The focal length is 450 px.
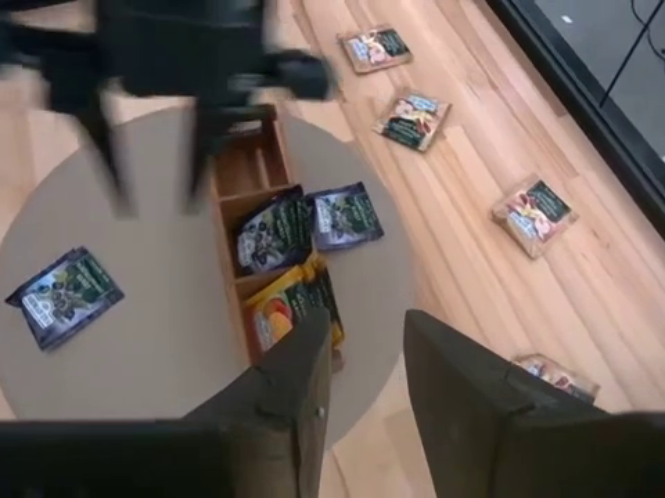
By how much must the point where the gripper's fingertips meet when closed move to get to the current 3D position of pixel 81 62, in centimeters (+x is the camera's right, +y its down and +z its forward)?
(-12.4, -10.4, 9.3)

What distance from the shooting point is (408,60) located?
53.8cm

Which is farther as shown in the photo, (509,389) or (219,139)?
(219,139)

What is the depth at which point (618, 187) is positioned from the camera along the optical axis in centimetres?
48.2

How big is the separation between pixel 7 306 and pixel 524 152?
1.729 ft

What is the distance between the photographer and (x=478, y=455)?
6.8 cm

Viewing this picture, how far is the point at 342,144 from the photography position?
0.480 meters

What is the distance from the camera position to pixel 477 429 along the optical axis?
0.222 feet

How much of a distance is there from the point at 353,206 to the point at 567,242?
0.216 metres

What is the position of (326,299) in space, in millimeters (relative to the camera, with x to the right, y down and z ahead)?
(-5, 37, 330)

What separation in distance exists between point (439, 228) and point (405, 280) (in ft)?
0.221

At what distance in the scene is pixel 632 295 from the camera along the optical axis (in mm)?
430

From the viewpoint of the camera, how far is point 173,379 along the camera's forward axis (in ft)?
1.208

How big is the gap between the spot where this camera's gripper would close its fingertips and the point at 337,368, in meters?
0.281

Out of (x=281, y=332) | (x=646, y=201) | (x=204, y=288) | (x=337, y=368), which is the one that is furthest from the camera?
(x=646, y=201)

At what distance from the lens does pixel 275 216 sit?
0.385 m

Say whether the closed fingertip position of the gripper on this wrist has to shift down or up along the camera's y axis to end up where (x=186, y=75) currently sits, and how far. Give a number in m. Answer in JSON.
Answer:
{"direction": "up", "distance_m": 0.089}

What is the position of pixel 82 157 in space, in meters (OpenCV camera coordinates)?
(-0.254, -0.093, 0.452)

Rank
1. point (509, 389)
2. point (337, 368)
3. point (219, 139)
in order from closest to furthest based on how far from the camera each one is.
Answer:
1. point (509, 389)
2. point (219, 139)
3. point (337, 368)

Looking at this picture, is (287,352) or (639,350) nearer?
(287,352)

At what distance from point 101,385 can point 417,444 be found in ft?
0.857

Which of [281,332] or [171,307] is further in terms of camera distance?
[171,307]

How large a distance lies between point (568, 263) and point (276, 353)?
434 millimetres

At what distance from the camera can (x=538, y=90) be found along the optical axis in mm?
532

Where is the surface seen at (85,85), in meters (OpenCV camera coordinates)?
(-0.114, -0.076, 0.206)

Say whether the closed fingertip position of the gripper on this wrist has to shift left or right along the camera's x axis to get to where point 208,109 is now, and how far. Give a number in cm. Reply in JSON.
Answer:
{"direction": "left", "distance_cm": 7.1}

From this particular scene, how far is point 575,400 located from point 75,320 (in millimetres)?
407
